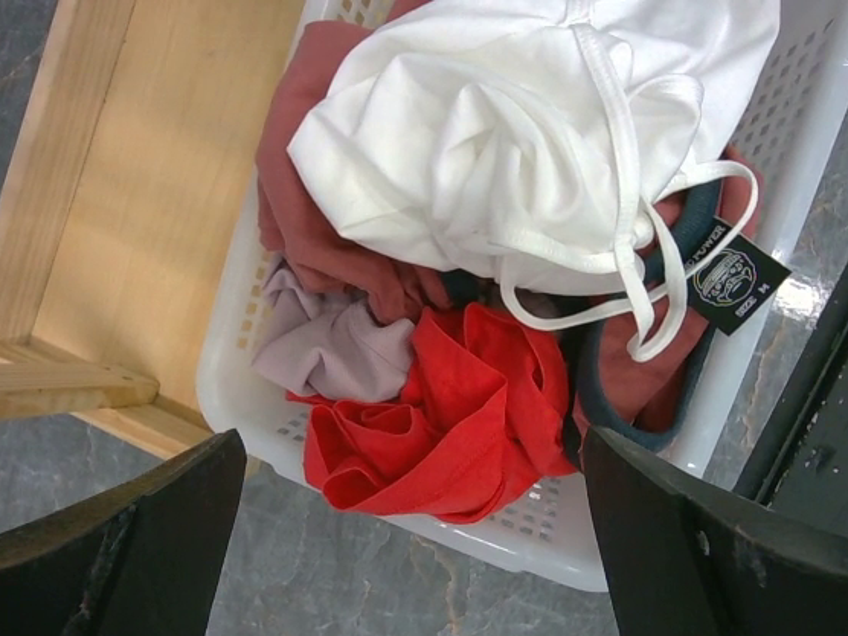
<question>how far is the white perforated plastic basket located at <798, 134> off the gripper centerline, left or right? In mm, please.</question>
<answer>Roughly 176mm to the right.</answer>
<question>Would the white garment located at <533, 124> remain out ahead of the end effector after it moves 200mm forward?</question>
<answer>No.</answer>
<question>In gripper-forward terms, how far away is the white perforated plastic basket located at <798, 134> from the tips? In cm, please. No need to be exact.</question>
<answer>Close to 17cm.</answer>
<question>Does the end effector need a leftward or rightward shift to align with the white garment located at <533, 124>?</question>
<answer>Right, judging by the image.</answer>
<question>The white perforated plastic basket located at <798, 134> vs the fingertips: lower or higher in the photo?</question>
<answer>In the photo, the white perforated plastic basket located at <798, 134> appears higher than the fingertips.</answer>
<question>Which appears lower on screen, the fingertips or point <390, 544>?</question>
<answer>Point <390, 544> is lower in the image.</answer>
